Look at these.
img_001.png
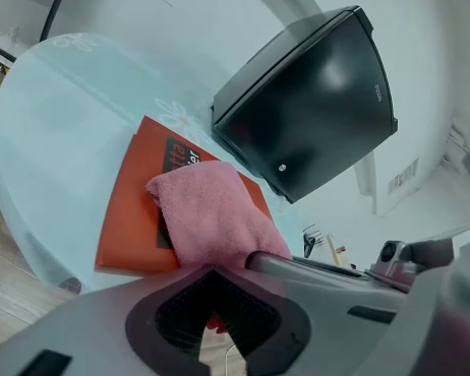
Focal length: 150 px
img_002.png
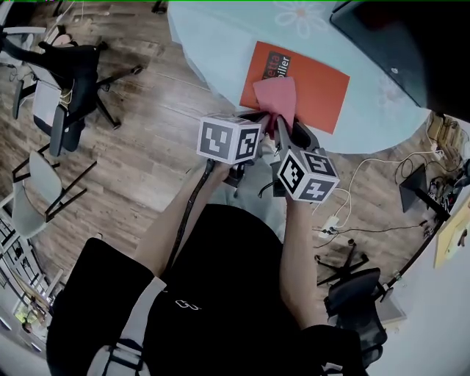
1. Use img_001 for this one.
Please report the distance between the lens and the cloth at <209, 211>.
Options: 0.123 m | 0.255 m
0.123 m
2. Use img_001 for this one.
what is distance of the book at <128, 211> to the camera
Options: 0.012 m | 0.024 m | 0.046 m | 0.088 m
0.088 m
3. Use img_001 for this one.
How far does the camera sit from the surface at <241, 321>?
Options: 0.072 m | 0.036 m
0.072 m
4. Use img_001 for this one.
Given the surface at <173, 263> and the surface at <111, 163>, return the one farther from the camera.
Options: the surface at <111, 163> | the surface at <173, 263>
the surface at <111, 163>
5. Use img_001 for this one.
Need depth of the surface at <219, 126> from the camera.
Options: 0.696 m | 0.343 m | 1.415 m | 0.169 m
0.343 m
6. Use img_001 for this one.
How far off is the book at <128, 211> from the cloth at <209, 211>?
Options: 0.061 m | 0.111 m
0.061 m
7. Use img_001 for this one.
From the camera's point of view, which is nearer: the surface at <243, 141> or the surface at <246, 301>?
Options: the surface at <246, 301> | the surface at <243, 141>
the surface at <246, 301>
